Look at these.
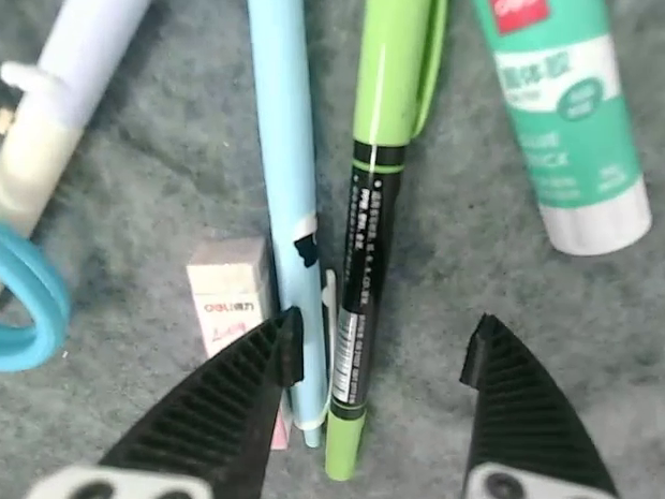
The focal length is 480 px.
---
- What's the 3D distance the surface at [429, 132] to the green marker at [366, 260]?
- 3.1 cm.
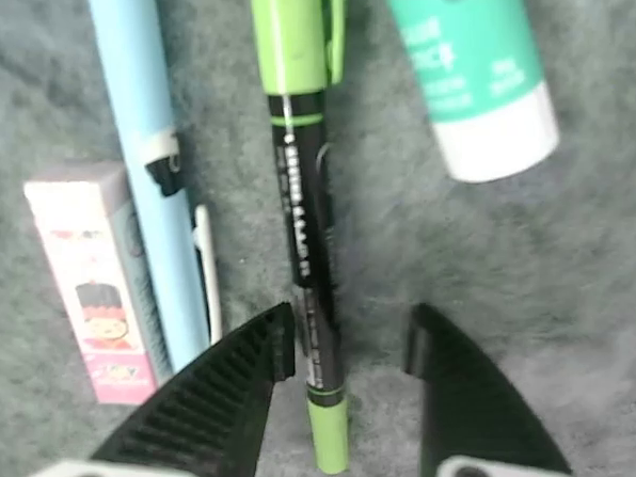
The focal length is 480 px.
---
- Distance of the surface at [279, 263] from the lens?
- 11.4 cm.
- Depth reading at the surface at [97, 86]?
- 10.0 cm.
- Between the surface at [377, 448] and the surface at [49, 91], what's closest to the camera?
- The surface at [49, 91].
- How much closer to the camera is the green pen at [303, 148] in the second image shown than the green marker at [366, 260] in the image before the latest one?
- 2.1 cm.
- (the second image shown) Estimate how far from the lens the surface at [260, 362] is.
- 10.3 cm.
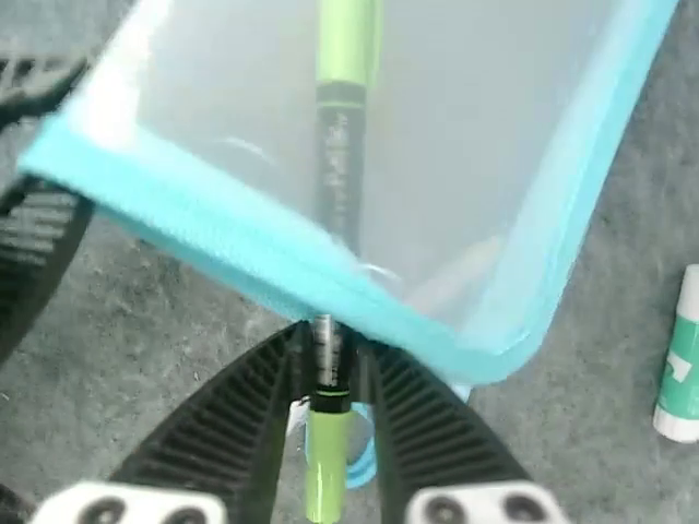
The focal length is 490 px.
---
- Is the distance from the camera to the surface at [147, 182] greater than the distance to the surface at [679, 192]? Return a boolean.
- False
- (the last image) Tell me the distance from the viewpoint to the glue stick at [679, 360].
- 22.7 cm.
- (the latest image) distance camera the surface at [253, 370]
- 10.8 cm.
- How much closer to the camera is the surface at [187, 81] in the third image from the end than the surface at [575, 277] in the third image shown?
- 11.9 cm.
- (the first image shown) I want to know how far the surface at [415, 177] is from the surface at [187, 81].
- 5.4 cm.
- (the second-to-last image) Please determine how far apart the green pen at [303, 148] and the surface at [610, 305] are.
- 8.0 cm.
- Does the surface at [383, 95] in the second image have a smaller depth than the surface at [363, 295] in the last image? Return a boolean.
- True
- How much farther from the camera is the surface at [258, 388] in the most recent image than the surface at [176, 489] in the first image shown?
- 3.2 cm.
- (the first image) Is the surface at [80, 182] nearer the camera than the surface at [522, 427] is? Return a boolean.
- False
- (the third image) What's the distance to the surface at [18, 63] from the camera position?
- 10.5 cm.
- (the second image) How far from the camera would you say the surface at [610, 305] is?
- 10.9 cm.
